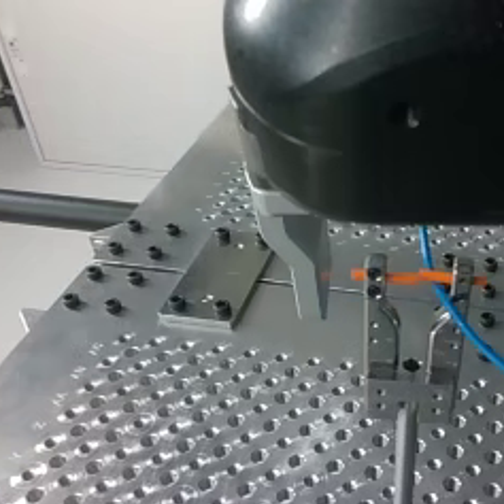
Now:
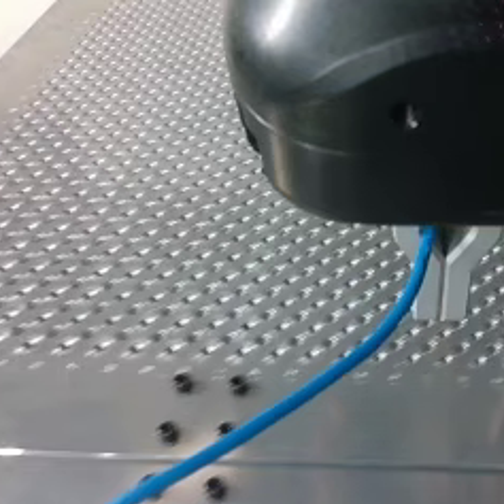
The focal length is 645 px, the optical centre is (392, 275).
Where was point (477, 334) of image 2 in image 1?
out of view
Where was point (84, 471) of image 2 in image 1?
hidden
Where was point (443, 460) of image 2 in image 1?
out of view
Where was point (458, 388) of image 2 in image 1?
out of view
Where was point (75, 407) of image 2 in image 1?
hidden
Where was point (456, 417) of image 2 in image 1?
out of view
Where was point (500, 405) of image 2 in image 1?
out of view
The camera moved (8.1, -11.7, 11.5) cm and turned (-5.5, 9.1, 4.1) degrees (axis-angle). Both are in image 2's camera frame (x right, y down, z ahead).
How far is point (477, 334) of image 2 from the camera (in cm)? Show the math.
Same point in image 1: out of view, so can't triangulate
Estimated depth ≈ 40.2 cm
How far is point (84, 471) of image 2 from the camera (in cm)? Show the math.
Same point in image 1: hidden, so can't triangulate
Estimated depth ≈ 31.8 cm
